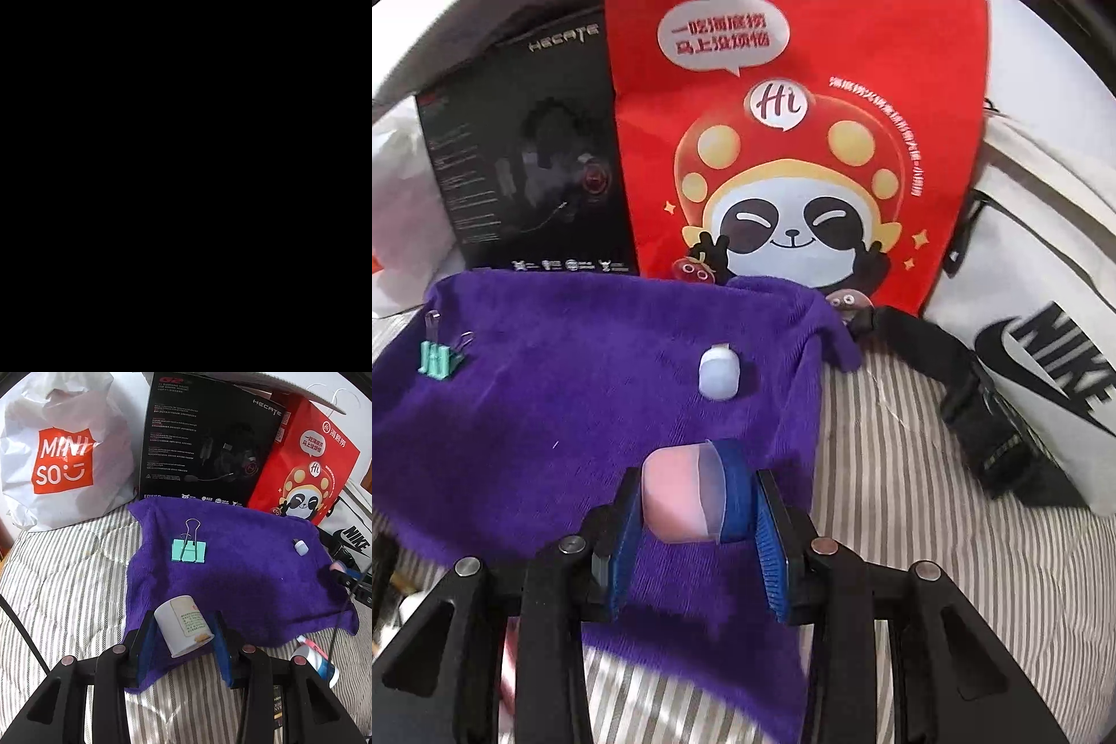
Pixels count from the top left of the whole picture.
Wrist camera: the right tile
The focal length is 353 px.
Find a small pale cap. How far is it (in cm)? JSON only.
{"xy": [718, 372], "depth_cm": 19.4}
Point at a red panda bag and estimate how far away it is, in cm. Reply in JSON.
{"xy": [795, 150], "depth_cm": 16.6}
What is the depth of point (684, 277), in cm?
25.2
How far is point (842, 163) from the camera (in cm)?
16.4
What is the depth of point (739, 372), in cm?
19.8
